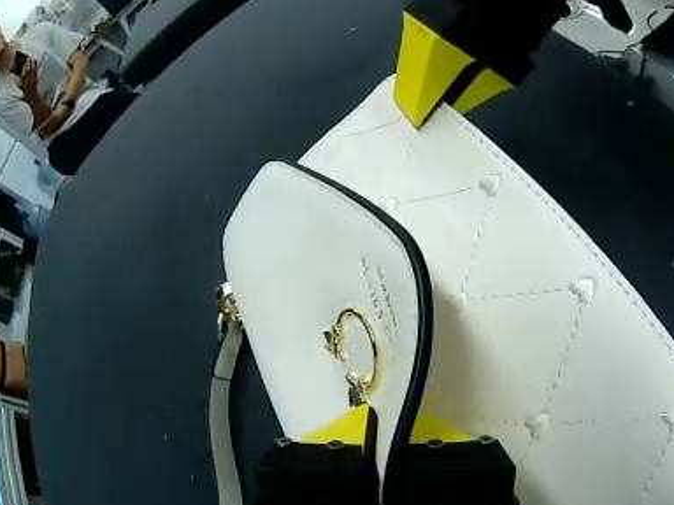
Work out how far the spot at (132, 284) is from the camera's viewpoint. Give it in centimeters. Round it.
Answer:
29 cm
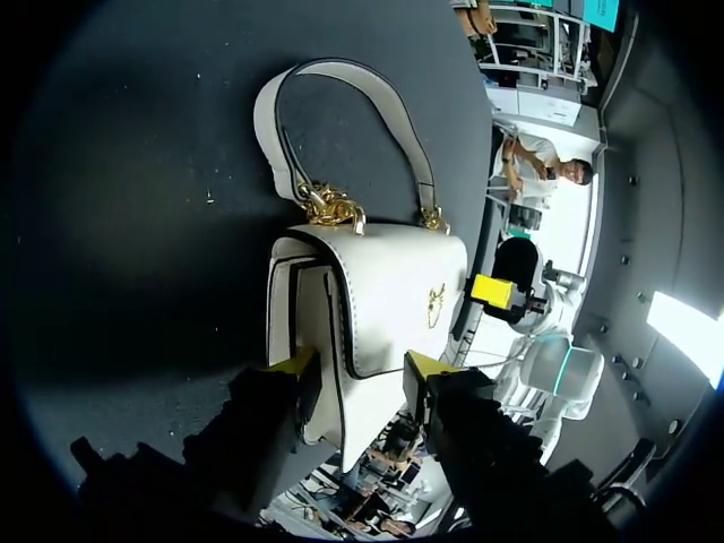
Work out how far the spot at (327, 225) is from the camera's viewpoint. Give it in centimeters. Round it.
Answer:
11 cm
